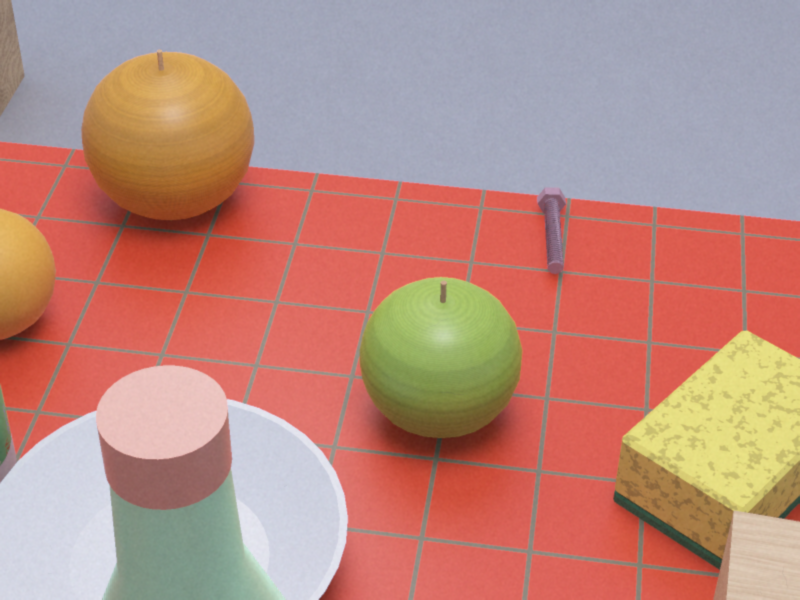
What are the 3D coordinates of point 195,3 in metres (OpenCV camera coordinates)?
(-0.352, -0.511, 2.669)

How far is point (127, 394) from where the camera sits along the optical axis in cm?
35.8

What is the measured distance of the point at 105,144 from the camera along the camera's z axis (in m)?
0.73

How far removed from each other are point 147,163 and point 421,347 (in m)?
0.18

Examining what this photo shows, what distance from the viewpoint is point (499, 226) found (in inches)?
30.54

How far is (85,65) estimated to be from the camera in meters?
2.52

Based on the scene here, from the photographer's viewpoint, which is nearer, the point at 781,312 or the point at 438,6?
the point at 781,312

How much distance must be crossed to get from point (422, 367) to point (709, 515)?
4.99 inches

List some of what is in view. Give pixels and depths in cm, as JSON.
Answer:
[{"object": "bolt", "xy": [552, 226], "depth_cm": 76.1}]

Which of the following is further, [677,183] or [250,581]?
[677,183]

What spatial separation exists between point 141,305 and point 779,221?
0.32 metres

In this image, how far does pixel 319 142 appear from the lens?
236.7 centimetres

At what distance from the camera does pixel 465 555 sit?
24.34 inches

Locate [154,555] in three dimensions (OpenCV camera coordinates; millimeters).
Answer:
(-58, 60, 366)

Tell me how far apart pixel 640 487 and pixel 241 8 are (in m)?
2.15

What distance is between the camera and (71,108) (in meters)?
2.43

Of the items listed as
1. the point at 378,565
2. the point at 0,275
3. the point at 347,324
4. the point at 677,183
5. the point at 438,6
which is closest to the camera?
the point at 378,565

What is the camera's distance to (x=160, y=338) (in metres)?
0.71
